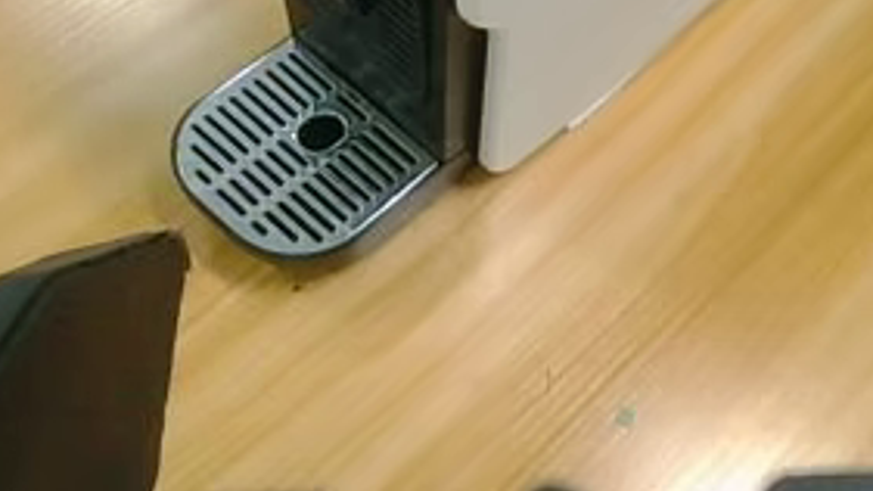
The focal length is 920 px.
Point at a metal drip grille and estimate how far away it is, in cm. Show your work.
Position in the image: (287, 156)
Endpoints: (222, 87), (365, 230)
Size in the image = sqrt((365 - 222)^2 + (230 - 87)^2) = 202 px
Actual size: about 8.1 cm
Depth = focal length * actual size / size in the image = 920 * 8.1 / 202 = 36.9 cm
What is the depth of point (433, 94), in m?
0.321
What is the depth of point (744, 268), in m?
0.378
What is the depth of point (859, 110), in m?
0.419
